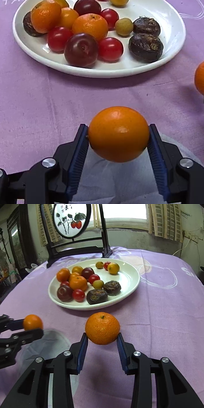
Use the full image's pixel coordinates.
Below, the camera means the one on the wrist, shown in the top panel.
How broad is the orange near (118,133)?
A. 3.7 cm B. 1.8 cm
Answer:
A.
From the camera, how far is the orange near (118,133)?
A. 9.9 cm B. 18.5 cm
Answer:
A.
